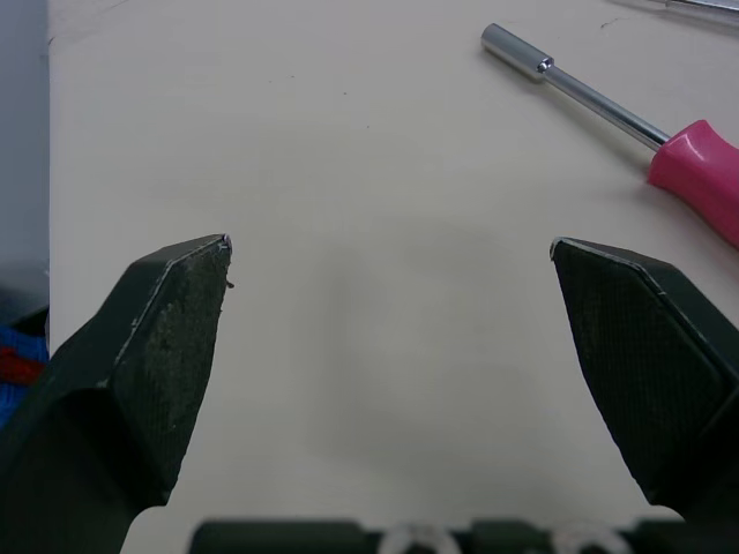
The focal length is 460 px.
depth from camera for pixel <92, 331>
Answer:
about 5.9 cm
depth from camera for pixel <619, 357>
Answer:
about 7.4 cm
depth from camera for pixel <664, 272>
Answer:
about 7.0 cm
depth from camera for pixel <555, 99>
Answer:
about 17.1 cm
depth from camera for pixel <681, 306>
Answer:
about 6.3 cm
